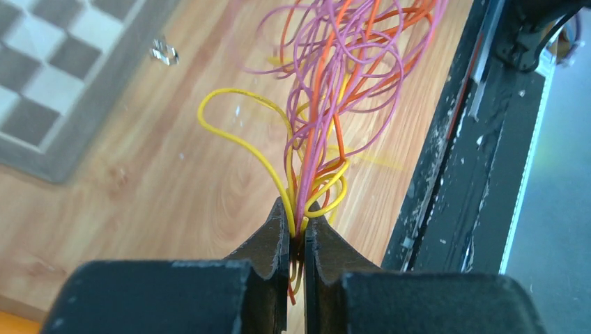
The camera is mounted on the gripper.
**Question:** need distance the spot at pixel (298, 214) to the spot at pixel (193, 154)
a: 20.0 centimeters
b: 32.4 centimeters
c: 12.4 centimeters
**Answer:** a

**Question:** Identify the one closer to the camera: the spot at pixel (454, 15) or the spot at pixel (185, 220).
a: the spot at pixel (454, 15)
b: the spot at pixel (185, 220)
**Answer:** b

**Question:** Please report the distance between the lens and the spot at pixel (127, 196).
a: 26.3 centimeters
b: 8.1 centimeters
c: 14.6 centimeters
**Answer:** a

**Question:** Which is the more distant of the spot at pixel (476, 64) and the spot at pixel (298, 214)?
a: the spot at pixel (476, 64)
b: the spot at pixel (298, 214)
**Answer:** a

